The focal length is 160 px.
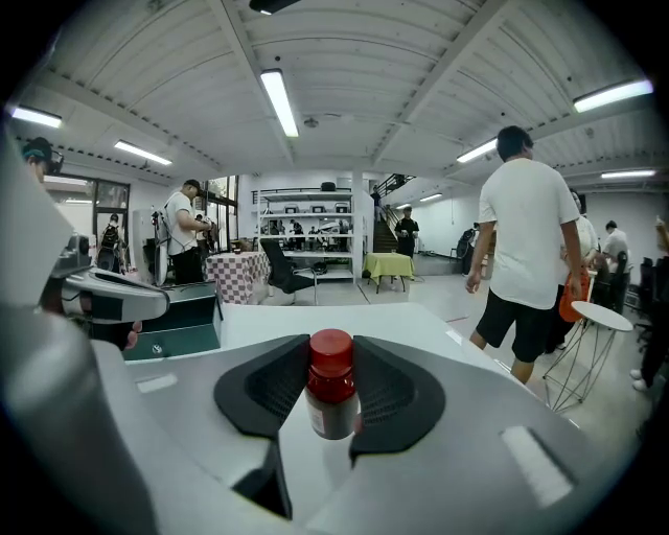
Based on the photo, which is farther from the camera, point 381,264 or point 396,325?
point 381,264

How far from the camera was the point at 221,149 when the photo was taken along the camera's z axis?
2518 millimetres

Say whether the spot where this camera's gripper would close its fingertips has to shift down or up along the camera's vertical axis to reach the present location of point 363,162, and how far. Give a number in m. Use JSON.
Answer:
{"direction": "up", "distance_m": 2.496}

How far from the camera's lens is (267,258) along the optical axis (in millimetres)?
2331

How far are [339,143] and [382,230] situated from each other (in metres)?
3.524

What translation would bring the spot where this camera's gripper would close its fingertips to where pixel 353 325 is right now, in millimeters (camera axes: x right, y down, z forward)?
(54, 93, 256)

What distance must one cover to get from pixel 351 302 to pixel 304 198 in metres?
2.358

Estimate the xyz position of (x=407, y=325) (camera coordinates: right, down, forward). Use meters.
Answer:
(0.177, 0.148, 0.352)

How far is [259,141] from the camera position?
8.247 ft

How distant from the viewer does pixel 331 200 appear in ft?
11.548

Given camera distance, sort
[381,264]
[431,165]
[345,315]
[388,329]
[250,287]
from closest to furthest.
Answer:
1. [388,329]
2. [345,315]
3. [250,287]
4. [381,264]
5. [431,165]

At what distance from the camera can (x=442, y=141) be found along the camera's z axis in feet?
7.298

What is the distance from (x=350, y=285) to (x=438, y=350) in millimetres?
2918

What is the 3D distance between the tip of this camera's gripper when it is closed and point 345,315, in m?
0.314

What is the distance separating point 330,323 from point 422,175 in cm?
459.3

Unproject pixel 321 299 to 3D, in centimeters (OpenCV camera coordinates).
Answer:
(-20.2, 56.7, 252.6)

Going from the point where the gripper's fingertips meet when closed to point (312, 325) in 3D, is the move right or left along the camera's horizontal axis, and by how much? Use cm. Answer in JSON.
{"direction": "left", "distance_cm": 4.5}

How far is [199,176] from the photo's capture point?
327.2 centimetres

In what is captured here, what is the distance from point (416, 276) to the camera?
12.201 ft

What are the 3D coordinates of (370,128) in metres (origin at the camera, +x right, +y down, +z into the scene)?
(0.635, -2.367, 2.226)

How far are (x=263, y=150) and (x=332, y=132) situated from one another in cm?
158.7

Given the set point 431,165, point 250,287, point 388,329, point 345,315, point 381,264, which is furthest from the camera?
point 431,165

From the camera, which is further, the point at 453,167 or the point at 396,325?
the point at 453,167

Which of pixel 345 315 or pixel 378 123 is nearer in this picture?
pixel 345 315

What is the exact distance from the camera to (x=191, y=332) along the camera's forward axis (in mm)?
221

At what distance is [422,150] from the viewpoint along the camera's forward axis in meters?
2.722

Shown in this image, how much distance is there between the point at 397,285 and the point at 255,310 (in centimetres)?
309.9
